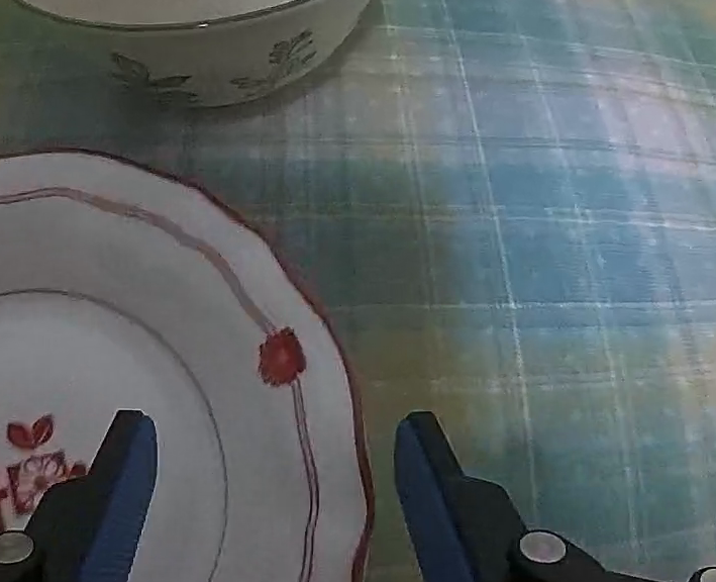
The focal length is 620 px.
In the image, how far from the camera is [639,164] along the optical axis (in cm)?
21.5

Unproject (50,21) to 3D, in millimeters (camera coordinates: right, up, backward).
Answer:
(-73, 66, -128)

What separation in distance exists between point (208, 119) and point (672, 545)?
0.202 metres

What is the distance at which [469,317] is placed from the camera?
18.1 cm

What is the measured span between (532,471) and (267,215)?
0.109m

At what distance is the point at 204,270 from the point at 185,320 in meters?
0.015

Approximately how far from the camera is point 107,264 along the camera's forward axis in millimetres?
156

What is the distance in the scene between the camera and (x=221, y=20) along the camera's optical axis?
0.130m

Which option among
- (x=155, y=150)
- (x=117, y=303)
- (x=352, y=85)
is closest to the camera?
(x=117, y=303)

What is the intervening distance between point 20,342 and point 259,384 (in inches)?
2.85

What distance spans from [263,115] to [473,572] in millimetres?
170

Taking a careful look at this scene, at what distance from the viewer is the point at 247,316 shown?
5.65 inches

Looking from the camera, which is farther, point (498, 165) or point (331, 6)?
point (498, 165)

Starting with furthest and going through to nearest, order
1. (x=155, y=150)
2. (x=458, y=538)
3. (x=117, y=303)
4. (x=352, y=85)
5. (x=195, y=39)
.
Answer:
(x=352, y=85) → (x=155, y=150) → (x=117, y=303) → (x=195, y=39) → (x=458, y=538)

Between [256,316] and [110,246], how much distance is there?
0.152ft

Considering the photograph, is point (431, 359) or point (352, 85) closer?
point (431, 359)

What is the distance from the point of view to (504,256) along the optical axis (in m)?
0.191

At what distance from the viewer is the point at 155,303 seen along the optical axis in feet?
0.510

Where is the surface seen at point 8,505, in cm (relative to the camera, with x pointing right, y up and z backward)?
(-8.9, -5.7, -13.7)

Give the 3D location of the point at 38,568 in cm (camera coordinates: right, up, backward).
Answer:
(-4.0, -3.7, -6.8)

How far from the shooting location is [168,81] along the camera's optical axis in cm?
15.4

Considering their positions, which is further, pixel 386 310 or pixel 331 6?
pixel 386 310

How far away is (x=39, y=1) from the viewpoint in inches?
5.60
